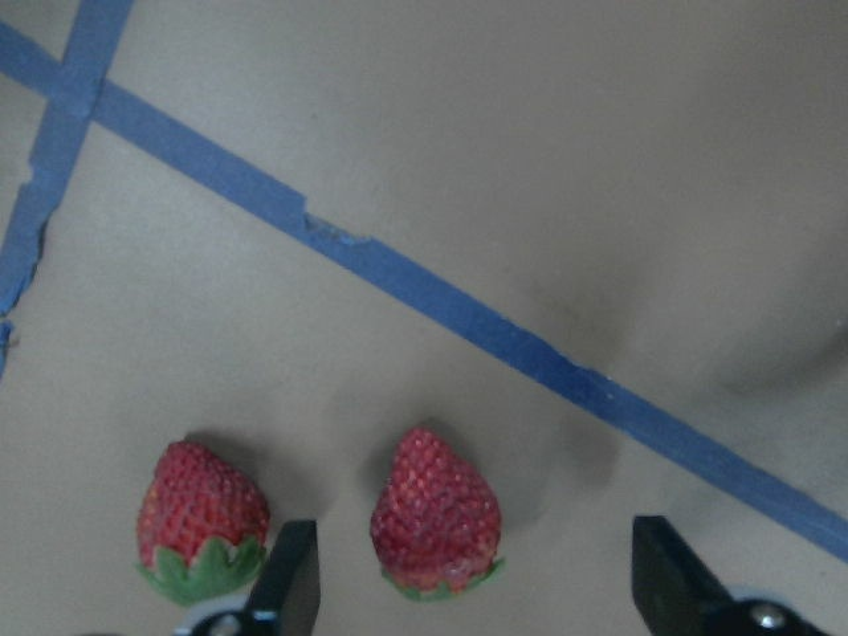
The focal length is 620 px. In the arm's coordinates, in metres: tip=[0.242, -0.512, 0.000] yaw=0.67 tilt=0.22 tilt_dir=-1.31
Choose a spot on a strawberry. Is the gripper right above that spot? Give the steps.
Strawberry: pixel (202, 529)
Spot straight below the gripper: (472, 542)
Gap right in the image ≈ -0.061 m
Gap up in the image ≈ 0.018 m
Image right, in the arm's axes = (cos(yaw), sin(yaw)) = (cos(0.67), sin(0.67)) = (0.784, 0.621)
Image up, in the arm's axes = (-sin(yaw), cos(yaw)) = (-0.621, 0.784)
Move = gap right × image right + gap up × image up = -0.061 × (0.784, 0.621) + 0.018 × (-0.621, 0.784) = (-0.059, -0.024) m
Goal = tip + move = (0.242, -0.512) + (-0.059, -0.024) = (0.183, -0.536) m
Distance to move = √((-0.059)² + (-0.024)²) = 0.064 m
Lined up (within 0.02 m)? 0.064 ≥ 0.02, so no
